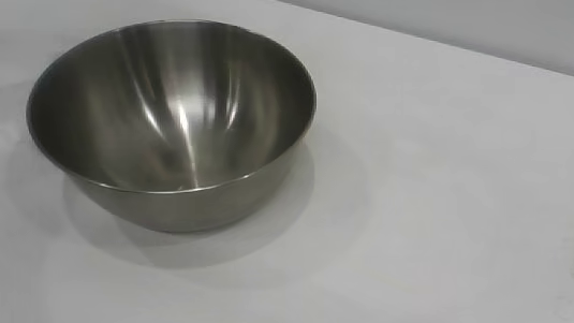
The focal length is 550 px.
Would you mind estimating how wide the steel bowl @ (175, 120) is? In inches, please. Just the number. 8.3
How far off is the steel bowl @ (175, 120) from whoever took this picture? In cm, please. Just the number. 53.1
